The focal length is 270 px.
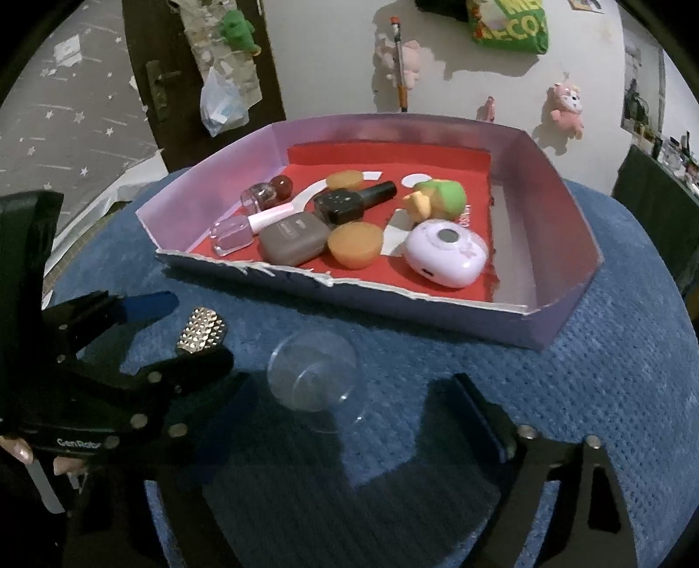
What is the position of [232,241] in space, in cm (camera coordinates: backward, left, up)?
(-20.0, 9.7, 5.0)

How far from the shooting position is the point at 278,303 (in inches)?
6.64

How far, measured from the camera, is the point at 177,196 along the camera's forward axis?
8.14 inches

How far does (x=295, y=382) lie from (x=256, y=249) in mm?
144

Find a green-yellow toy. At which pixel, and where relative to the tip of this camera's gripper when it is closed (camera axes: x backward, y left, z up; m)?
(439, 199), offset (-0.040, -0.061, 0.109)

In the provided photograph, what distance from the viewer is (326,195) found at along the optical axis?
21.2 centimetres

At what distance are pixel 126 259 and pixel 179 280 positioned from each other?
158mm

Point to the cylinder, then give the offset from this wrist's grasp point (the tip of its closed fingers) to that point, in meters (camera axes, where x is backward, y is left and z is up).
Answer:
[202,331], offset (-0.011, 0.089, 0.020)

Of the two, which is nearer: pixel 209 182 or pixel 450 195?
pixel 450 195

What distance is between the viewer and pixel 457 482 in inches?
3.50

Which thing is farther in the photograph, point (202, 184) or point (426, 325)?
point (202, 184)

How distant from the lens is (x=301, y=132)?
28.8 centimetres

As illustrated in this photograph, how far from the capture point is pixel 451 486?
0.088m

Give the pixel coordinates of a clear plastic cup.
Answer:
(316,377)

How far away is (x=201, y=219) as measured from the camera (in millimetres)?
240

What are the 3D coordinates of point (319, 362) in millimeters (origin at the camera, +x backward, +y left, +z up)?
(-103, 12, -23)

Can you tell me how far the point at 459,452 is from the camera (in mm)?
98

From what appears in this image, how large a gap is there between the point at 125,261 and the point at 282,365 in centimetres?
31.4

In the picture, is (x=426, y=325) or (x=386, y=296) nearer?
(x=386, y=296)

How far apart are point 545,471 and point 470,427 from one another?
0.040m
